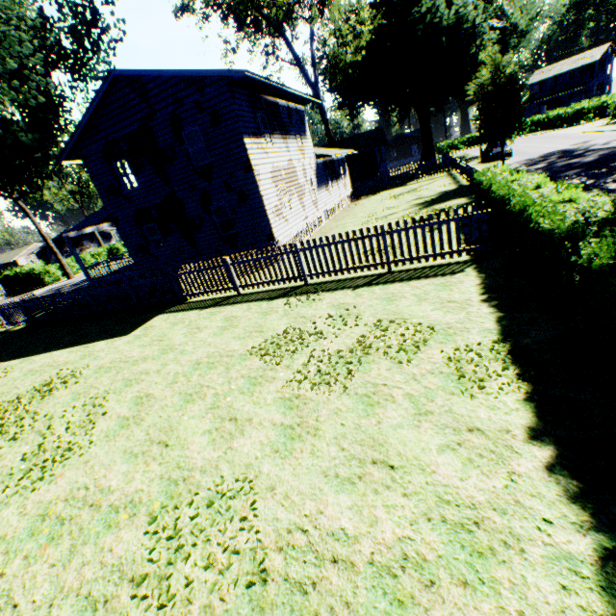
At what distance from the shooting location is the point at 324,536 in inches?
137

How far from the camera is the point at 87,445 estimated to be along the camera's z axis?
6281 mm

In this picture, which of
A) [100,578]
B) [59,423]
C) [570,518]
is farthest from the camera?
[59,423]

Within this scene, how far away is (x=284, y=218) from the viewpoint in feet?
55.8

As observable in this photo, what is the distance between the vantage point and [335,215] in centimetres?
2673

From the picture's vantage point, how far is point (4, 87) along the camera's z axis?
15773 mm

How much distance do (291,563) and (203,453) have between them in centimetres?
244

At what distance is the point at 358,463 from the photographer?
4203 millimetres

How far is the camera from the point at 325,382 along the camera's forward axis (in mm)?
5949

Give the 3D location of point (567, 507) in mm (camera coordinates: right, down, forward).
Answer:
(2615, 2014, 3105)

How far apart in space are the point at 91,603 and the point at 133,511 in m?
1.06

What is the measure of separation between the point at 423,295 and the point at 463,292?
97 centimetres

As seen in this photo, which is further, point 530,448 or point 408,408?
point 408,408

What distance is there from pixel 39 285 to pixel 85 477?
4621 centimetres

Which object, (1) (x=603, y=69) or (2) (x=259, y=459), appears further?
(1) (x=603, y=69)

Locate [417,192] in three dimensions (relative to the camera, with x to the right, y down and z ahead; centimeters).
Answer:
(901, -948, 2539)

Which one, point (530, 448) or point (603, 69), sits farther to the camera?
point (603, 69)

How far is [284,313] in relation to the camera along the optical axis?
977cm

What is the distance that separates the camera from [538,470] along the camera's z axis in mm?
3500

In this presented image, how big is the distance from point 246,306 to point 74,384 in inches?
224

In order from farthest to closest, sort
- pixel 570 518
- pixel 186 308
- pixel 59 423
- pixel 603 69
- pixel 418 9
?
1. pixel 603 69
2. pixel 418 9
3. pixel 186 308
4. pixel 59 423
5. pixel 570 518

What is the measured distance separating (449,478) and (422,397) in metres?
1.44

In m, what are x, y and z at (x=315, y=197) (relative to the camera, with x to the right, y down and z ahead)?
(0.52, -7.92, 22.12)
